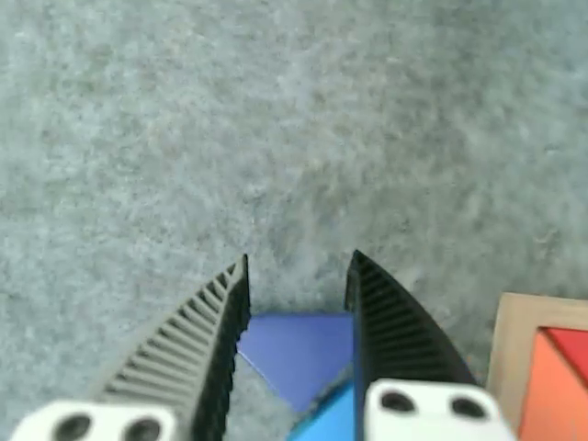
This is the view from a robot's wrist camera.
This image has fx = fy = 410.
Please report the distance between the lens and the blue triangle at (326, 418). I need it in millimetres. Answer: 150 mm
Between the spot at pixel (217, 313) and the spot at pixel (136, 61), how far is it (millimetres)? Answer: 101 mm
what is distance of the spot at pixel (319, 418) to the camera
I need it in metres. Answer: 0.151 m
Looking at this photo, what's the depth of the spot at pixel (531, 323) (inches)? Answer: 5.9 in
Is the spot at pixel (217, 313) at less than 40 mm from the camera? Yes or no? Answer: no
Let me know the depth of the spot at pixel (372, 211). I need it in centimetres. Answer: 15.5 cm
